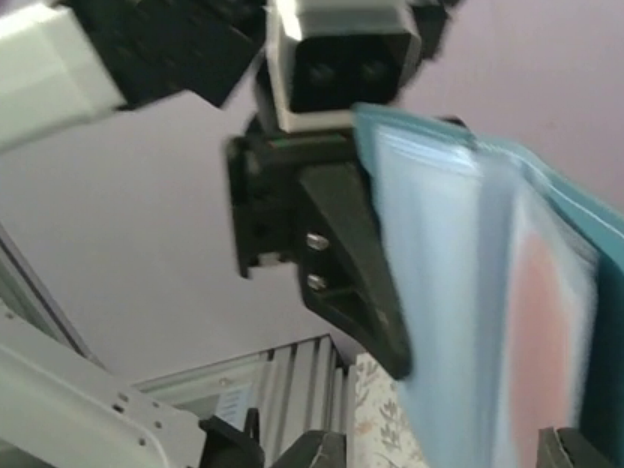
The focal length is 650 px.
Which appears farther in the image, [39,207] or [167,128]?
[39,207]

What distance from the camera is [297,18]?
0.656 ft

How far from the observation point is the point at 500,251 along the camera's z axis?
149 millimetres

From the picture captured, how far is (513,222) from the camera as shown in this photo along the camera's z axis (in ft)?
0.473

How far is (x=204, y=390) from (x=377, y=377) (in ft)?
0.721

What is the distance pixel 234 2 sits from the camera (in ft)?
0.975

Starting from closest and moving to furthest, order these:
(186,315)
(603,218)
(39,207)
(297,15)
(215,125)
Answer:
(603,218) < (297,15) < (215,125) < (39,207) < (186,315)

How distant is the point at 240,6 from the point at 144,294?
0.548 meters

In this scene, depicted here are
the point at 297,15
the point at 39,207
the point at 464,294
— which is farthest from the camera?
the point at 39,207

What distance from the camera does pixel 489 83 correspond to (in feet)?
2.048

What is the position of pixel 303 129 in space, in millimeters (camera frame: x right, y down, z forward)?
(-2, -39, 248)

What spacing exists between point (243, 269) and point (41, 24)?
5.55 inches

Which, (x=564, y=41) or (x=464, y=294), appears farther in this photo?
(x=564, y=41)

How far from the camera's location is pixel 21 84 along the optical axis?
0.320 metres

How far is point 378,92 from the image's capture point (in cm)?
23.1

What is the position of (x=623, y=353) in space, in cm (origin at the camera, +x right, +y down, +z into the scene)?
(5.5, 2.1, 10.6)

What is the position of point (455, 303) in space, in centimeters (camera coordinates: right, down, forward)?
(3.8, 1.8, 16.6)

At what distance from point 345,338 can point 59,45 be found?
542 mm

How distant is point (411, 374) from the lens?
204 millimetres

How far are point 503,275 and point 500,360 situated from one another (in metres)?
0.023

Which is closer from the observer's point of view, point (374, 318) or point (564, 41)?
point (374, 318)

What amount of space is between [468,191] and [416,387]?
0.078m

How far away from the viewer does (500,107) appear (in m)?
0.635
